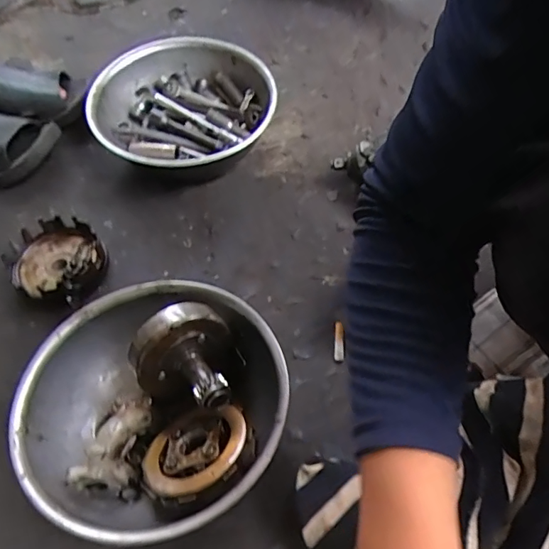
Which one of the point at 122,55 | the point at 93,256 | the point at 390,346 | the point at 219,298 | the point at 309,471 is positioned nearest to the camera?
the point at 390,346

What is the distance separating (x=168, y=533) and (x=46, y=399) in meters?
0.204

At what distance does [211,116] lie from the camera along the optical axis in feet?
2.413

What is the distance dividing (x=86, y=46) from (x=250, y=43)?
13.18 inches

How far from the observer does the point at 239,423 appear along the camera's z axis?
0.472 m

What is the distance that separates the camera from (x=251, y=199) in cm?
69.2

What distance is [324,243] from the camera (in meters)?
0.651

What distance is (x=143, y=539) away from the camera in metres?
0.387

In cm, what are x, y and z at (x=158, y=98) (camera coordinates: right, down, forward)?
(-17.2, -26.1, 76.3)

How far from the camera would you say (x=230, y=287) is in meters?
0.630

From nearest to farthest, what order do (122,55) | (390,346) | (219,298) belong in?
1. (390,346)
2. (219,298)
3. (122,55)

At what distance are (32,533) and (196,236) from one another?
39.8 cm

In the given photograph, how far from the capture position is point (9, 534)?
476mm

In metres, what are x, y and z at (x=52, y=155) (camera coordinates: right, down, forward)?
(-0.328, -0.173, 0.751)

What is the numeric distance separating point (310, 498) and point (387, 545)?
0.199 m

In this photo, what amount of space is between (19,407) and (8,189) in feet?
1.345

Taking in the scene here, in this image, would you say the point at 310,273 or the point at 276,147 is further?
the point at 276,147

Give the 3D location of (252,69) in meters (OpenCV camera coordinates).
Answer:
(-0.033, -0.320, 0.799)

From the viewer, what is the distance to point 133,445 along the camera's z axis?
499 mm

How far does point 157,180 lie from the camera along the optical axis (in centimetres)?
74.0

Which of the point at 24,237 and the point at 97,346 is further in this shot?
the point at 24,237

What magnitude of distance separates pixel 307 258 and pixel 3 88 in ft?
1.753
